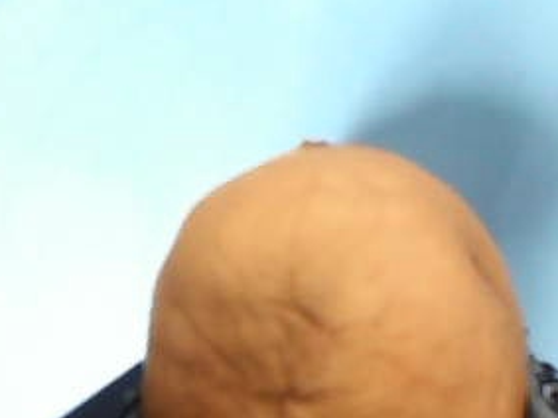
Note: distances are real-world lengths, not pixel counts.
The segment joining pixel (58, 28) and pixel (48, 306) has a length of 0.05 m.
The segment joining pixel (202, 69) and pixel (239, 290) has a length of 0.07 m.
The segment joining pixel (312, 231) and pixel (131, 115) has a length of 0.08 m.
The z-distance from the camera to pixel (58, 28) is 0.17 m.
